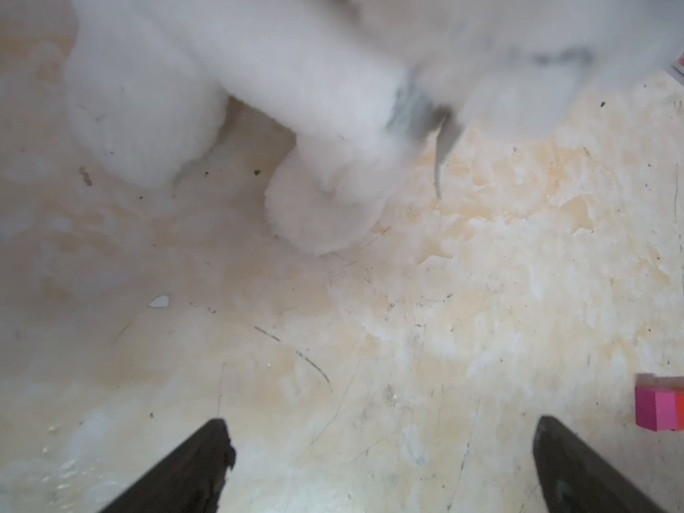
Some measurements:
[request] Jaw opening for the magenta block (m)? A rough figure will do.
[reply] 0.03 m
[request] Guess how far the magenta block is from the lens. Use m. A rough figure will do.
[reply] 0.26 m
